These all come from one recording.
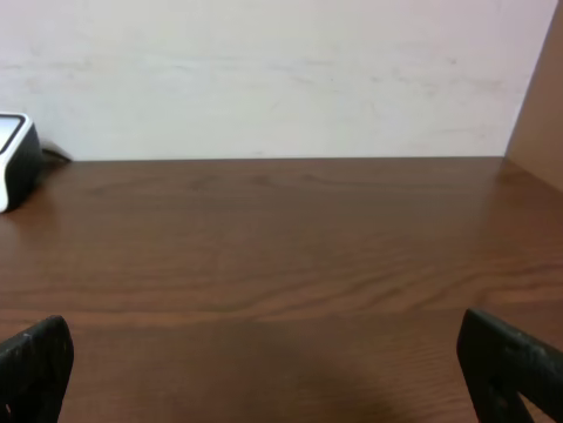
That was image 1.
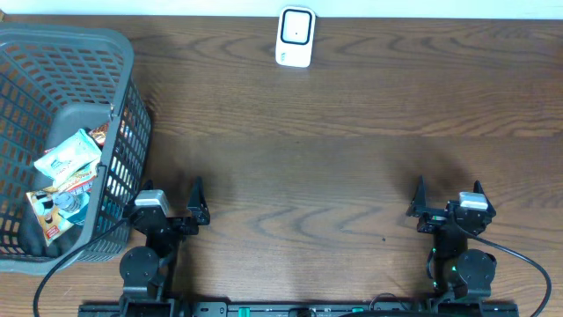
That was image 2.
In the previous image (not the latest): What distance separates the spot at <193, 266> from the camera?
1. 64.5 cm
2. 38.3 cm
2
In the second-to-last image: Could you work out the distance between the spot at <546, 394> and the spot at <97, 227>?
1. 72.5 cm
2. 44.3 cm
2
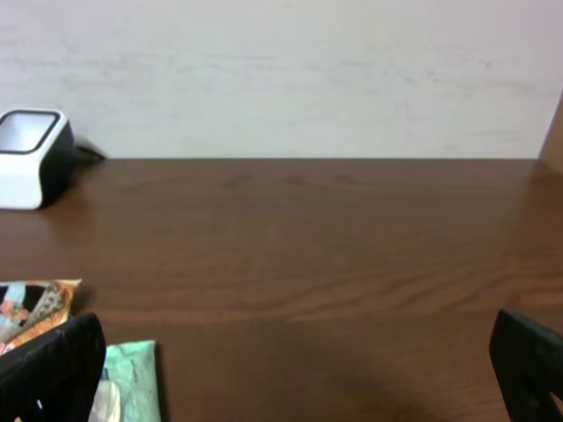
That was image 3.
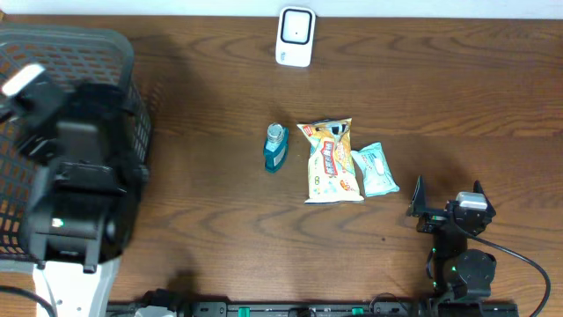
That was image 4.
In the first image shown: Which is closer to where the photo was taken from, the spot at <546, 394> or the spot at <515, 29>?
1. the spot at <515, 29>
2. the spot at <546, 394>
2
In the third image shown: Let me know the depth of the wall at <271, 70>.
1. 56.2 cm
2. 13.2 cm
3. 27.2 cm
1
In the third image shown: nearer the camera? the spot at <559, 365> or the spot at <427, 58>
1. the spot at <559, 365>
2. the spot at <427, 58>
1
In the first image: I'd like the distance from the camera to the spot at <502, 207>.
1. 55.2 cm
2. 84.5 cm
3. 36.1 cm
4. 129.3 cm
1
